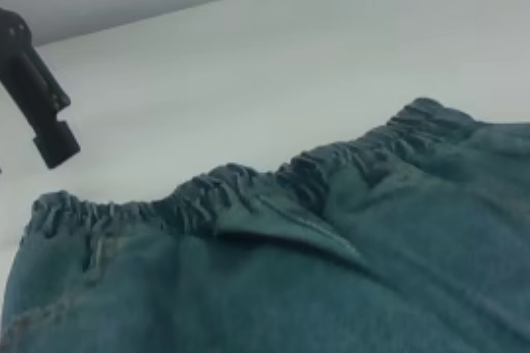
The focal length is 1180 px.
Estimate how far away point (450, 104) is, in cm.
68.1
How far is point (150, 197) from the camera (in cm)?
63.8
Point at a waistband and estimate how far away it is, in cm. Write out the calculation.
Location: (197, 204)
Endpoints: (73, 231), (484, 125)
Apparent size = √((484 − 73)² + (231 − 125)²) = 424 px
Actual size ≈ 22.6 cm
Depth = focal length × actual size ÷ apparent size = 1180 × 22.6 ÷ 424 = 62.9 cm
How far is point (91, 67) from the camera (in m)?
0.844
